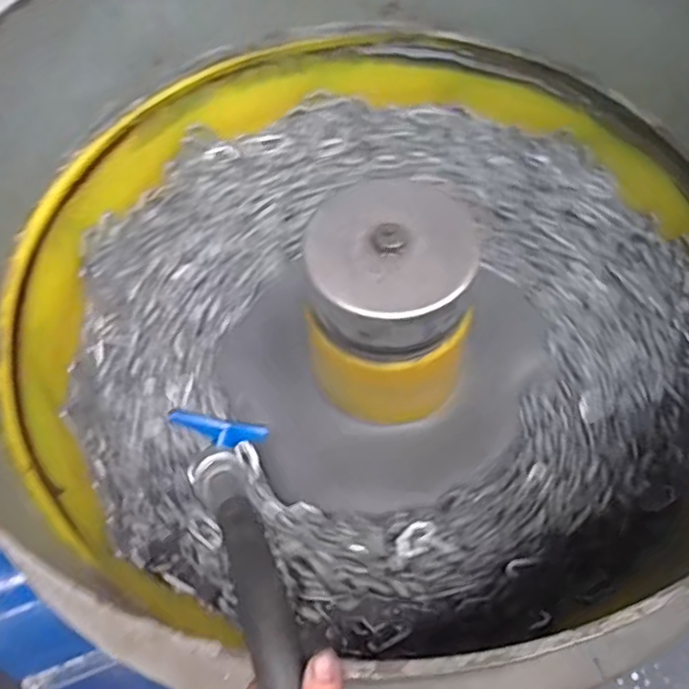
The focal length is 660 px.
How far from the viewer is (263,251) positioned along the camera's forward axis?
816 mm

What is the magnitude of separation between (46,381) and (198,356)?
0.516 ft

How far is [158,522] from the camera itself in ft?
2.003

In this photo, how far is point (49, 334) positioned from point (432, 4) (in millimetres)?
545

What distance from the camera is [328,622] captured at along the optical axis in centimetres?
55.4

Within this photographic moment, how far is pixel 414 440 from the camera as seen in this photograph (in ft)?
2.313

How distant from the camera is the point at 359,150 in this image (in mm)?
845

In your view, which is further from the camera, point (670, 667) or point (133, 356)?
point (670, 667)

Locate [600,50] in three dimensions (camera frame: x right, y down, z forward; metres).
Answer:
(0.270, -0.307, 0.701)

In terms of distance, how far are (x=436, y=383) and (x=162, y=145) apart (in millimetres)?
424

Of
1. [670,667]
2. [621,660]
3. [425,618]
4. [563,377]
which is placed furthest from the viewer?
[670,667]

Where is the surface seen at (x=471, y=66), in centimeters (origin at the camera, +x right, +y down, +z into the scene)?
(15.5, -33.5, 81.6)

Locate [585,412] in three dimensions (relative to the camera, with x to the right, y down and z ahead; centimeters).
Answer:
(24.9, 7.1, 66.7)

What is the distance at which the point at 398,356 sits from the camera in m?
0.600

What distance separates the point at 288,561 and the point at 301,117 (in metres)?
0.557

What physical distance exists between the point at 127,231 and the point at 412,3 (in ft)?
1.349

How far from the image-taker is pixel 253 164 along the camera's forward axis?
32.41 inches

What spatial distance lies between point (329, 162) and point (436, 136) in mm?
139

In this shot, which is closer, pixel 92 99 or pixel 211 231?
pixel 92 99

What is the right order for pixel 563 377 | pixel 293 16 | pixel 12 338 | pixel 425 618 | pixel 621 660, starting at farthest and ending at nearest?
pixel 293 16
pixel 563 377
pixel 12 338
pixel 425 618
pixel 621 660

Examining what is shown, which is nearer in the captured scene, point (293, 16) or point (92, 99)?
point (92, 99)

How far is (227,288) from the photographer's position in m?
0.789

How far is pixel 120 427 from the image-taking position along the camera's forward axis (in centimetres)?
66.2
